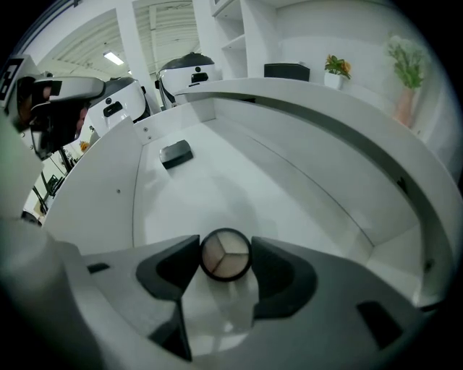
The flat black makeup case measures 2.6 inches across.
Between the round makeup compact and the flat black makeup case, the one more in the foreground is the round makeup compact.
